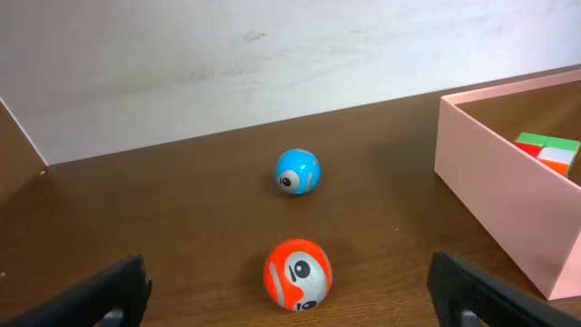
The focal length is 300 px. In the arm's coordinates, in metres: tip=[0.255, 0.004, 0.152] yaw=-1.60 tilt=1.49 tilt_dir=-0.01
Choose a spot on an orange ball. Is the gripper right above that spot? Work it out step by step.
Orange ball: pixel (297, 276)
Where the gripper would land: below the picture
Error right in the picture ≈ -0.015 m
Error up in the picture ≈ 0.083 m
Picture right, in the arm's axes = (cos(yaw), sin(yaw)) = (cos(-1.60), sin(-1.60)) = (-0.029, -1.000)
Picture up, in the arm's axes = (-sin(yaw), cos(yaw)) = (1.000, -0.029)
Move = error right * picture right + error up * picture up = -0.015 * (-0.029, -1.000) + 0.083 * (1.000, -0.029) = (0.083, 0.013) m
New position = tip + move = (0.255, 0.004) + (0.083, 0.013) = (0.338, 0.017) m
Length of the move = sqrt(0.083^2 + 0.013^2) = 0.084 m
Lined up (within 0.02 m)? 0.084 >= 0.02, so no
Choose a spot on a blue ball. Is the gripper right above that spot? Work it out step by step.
Blue ball: pixel (297, 166)
Where the gripper would land: below the picture
Error right in the picture ≈ -0.015 m
Error up in the picture ≈ 0.247 m
Picture right, in the arm's axes = (cos(yaw), sin(yaw)) = (cos(-1.60), sin(-1.60)) = (-0.029, -1.000)
Picture up, in the arm's axes = (-sin(yaw), cos(yaw)) = (1.000, -0.029)
Move = error right * picture right + error up * picture up = -0.015 * (-0.029, -1.000) + 0.247 * (1.000, -0.029) = (0.247, 0.008) m
New position = tip + move = (0.255, 0.004) + (0.247, 0.008) = (0.502, 0.012) m
Length of the move = sqrt(0.247^2 + 0.008^2) = 0.247 m
Lined up (within 0.02 m)? 0.247 >= 0.02, so no
